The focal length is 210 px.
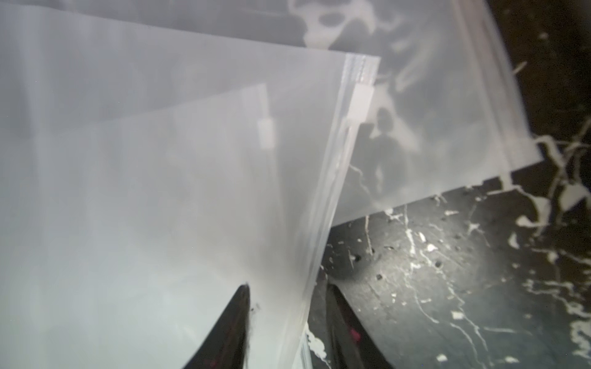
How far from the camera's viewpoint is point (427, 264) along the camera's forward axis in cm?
9.3

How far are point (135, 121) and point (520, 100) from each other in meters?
0.16

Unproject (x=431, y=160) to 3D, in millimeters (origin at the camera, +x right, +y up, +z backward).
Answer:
(58, 7, -84)

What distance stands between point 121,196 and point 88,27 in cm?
7.9

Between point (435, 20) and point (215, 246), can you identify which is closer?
point (435, 20)

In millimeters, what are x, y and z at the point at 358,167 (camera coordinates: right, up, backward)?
(30, 5, -90)

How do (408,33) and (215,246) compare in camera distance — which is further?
(215,246)

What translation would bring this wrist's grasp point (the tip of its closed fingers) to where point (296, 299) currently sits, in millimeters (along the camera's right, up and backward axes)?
(4, -9, -14)

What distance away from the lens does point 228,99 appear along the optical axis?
3.69 inches

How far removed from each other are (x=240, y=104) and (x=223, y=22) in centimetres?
3.2

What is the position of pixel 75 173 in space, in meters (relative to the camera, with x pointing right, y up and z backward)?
(-0.121, 0.003, -0.117)

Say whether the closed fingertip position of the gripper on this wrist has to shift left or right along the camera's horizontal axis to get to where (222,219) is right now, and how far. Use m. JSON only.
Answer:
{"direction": "left", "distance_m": 0.034}

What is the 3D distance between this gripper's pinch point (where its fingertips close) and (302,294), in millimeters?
15

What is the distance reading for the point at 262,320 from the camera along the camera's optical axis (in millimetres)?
116

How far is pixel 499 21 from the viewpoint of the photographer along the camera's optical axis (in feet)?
0.23

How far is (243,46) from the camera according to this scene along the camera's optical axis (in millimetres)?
88

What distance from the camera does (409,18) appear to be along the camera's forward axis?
0.07 metres

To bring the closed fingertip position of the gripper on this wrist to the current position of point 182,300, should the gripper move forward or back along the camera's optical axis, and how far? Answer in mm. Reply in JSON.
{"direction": "forward", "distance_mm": 28}

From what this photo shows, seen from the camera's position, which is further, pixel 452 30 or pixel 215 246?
pixel 215 246

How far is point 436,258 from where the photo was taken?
0.300 feet

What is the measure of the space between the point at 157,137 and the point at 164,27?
0.05 metres

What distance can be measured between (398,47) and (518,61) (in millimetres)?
40

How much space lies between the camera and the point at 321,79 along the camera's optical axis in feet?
0.28

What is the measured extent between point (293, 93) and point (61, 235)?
6.48 inches

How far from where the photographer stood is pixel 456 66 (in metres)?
0.08
